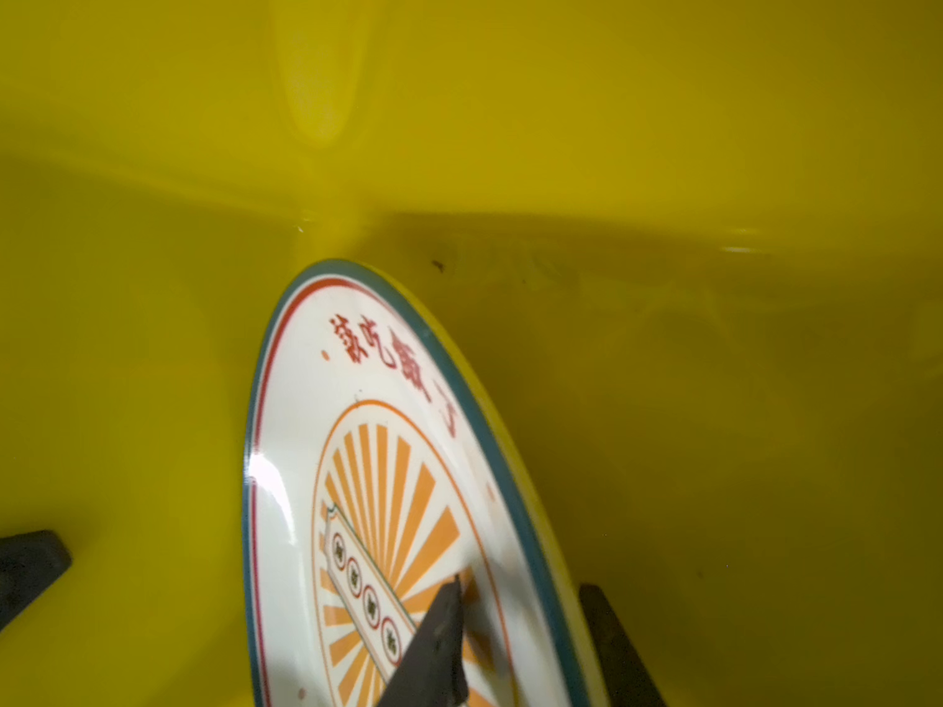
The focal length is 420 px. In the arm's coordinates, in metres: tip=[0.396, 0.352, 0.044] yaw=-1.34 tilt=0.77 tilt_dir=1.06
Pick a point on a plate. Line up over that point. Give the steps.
Plate: pixel (387, 503)
Spot straight below the gripper: (511, 604)
Gap right in the image ≈ -0.048 m
Gap up in the image ≈ 0.012 m
Image right, in the arm's axes = (cos(yaw), sin(yaw)) = (cos(-1.34), sin(-1.34)) = (0.229, -0.973)
Image up, in the arm's axes = (-sin(yaw), cos(yaw)) = (0.973, 0.229)
Move = gap right × image right + gap up × image up = -0.048 × (0.229, -0.973) + 0.012 × (0.973, 0.229) = (0.001, 0.049) m
Goal = tip + move = (0.396, 0.352) + (0.001, 0.049) = (0.397, 0.401) m
Length of the move = √(0.001² + 0.049²) = 0.049 m
Lined up already (within 0.02 m)? 0.049 ≥ 0.02, so no
